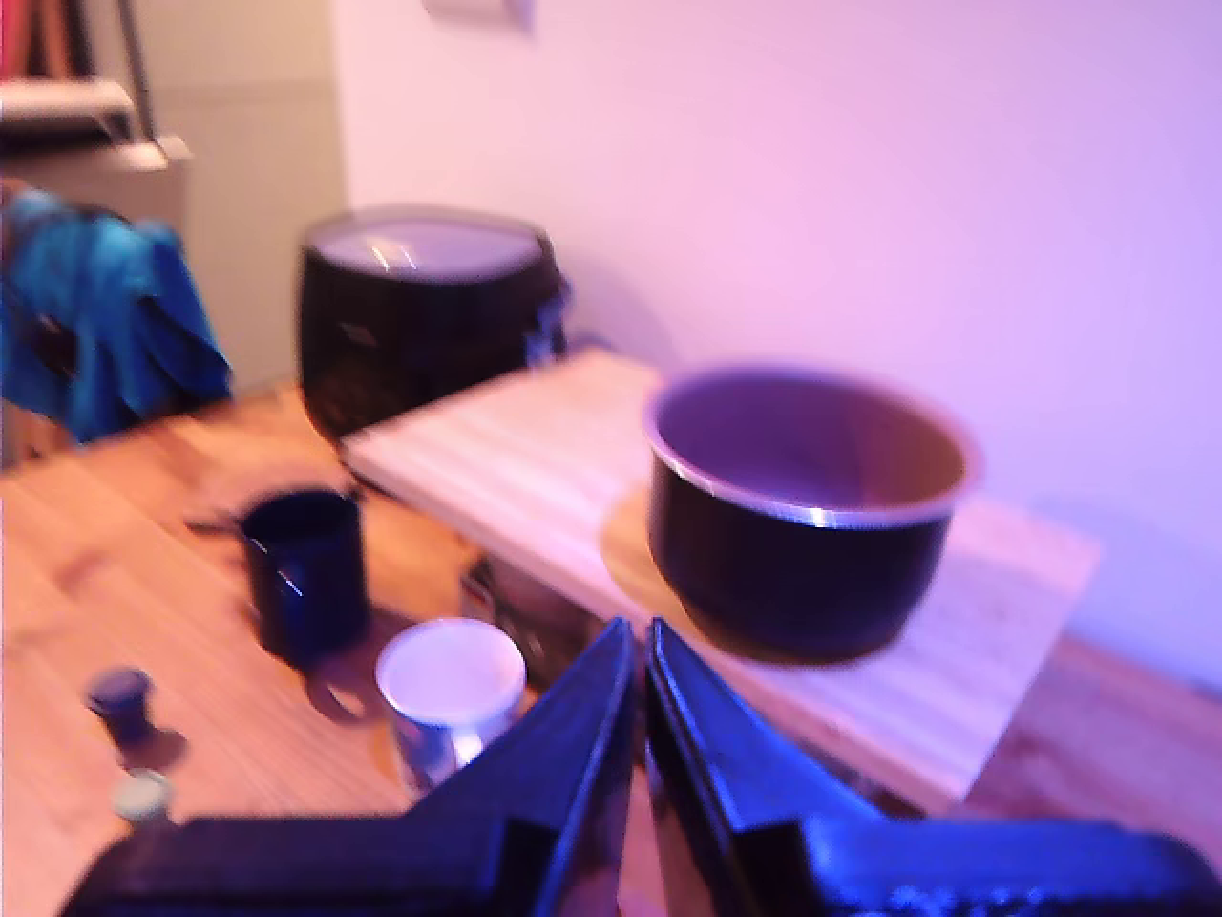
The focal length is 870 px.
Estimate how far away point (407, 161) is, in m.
1.018
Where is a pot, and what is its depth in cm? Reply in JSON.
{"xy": [808, 486], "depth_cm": 55.9}
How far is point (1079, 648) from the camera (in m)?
0.685
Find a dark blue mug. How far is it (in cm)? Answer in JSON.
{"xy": [316, 602], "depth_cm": 60.6}
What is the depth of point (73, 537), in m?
0.737
